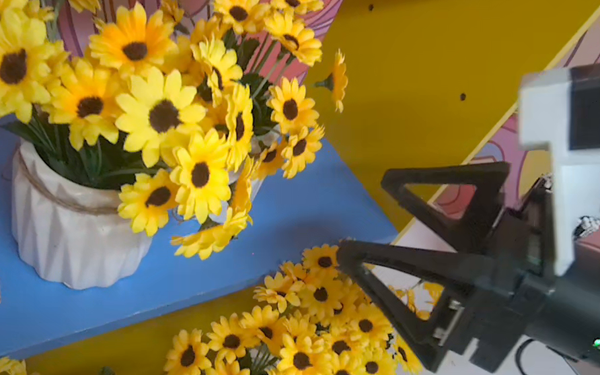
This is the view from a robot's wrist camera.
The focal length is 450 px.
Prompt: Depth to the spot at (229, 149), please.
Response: 8.5 inches

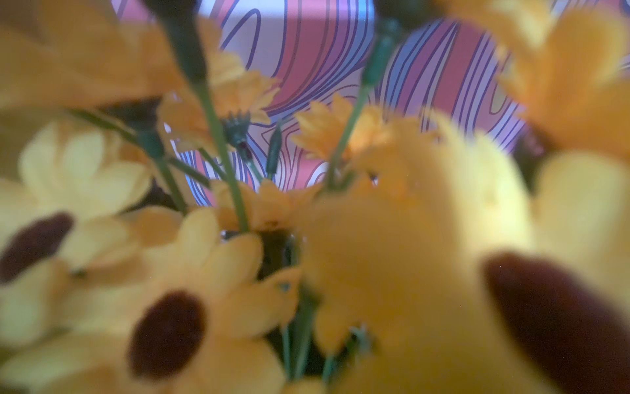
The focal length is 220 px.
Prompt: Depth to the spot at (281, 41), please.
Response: 11.2 inches

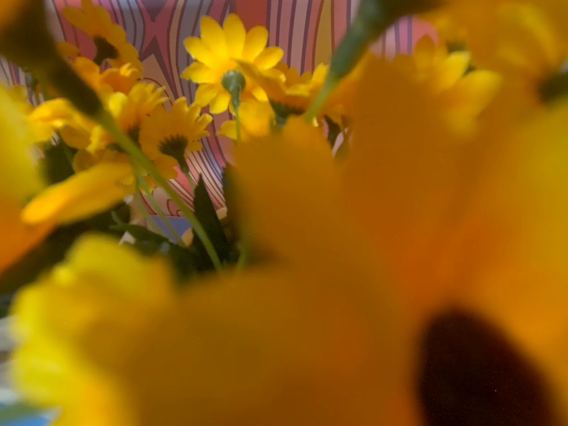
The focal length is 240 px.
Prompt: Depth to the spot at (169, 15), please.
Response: 11.6 inches

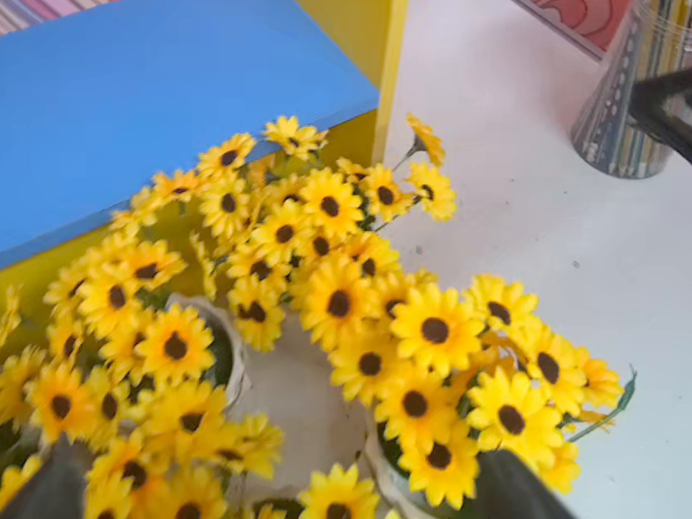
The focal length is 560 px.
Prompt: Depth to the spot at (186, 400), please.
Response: 10.2 inches

